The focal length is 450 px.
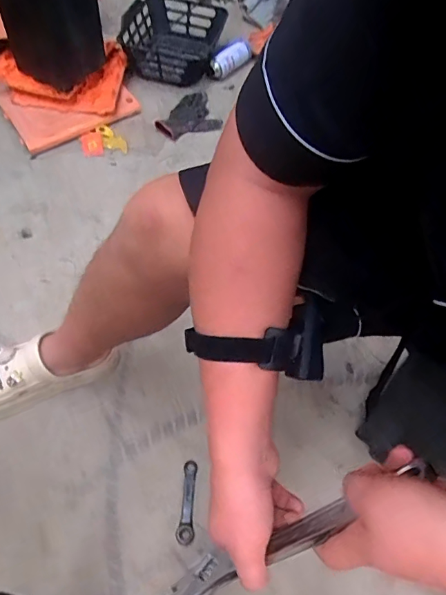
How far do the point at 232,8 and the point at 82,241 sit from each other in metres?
1.077

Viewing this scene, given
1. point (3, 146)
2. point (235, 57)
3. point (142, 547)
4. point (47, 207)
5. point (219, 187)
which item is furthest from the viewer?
point (235, 57)

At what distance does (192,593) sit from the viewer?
0.446 m

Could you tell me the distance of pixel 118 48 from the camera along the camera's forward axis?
4.365 feet

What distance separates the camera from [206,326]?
0.370 m

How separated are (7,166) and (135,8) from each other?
25.79 inches

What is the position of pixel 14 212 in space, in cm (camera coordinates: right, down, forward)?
(-47.7, -19.5, 103.2)

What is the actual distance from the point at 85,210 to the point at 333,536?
0.905m

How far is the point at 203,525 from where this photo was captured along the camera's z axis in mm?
728

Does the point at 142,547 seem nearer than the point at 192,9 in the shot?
Yes

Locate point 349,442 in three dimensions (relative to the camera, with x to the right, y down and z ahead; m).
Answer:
(0.227, 0.259, 0.808)

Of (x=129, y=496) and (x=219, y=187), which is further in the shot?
(x=129, y=496)

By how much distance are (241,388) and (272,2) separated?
1.531 metres

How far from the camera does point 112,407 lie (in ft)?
2.665

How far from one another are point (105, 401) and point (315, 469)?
393mm

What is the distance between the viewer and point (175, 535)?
2.370 ft

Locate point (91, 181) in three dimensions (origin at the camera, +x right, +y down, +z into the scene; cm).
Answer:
(-32.0, -28.3, 109.6)

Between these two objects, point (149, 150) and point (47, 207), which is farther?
point (149, 150)

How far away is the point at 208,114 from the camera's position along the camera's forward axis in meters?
1.268

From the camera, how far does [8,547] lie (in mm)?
713

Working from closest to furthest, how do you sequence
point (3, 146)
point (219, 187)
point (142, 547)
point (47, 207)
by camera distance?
point (219, 187) < point (142, 547) < point (47, 207) < point (3, 146)

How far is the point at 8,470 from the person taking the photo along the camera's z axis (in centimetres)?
76.5

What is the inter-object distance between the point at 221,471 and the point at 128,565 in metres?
0.445
